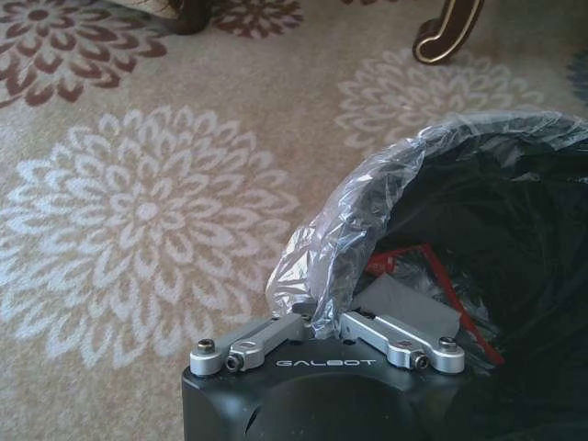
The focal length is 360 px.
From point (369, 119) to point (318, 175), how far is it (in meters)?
0.172

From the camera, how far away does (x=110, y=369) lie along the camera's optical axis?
443 mm

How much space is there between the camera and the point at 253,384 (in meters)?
0.126

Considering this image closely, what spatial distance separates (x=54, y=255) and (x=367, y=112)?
575mm

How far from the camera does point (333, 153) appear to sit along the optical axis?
25.02 inches

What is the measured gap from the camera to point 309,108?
2.253 feet

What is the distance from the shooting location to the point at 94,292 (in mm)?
488

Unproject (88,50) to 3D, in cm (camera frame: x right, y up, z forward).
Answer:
(-41.7, 35.4, 72.3)

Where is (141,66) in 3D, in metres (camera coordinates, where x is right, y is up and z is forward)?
(-0.304, 0.317, 0.714)

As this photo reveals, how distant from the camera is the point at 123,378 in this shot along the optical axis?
43.9 cm

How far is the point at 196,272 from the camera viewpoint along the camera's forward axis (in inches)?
20.16

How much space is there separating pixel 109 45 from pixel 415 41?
25.03 inches

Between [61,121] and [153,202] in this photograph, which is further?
[61,121]

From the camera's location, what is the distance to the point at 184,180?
0.587 m

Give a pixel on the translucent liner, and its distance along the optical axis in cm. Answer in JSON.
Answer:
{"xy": [367, 197], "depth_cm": 16.4}

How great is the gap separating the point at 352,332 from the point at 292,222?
15.90 inches

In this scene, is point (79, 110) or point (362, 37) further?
point (362, 37)

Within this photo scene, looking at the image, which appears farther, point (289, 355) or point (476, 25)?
point (476, 25)
